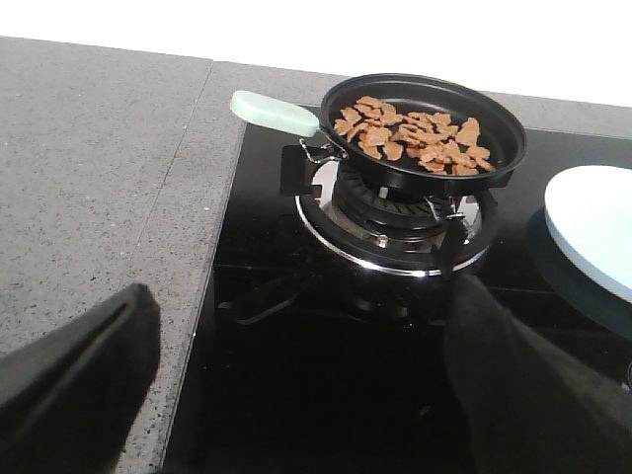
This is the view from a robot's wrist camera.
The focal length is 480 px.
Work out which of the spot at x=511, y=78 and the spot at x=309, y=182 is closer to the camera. the spot at x=309, y=182
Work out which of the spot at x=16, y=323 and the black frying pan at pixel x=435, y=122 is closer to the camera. the spot at x=16, y=323
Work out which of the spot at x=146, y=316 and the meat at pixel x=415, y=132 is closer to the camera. the spot at x=146, y=316
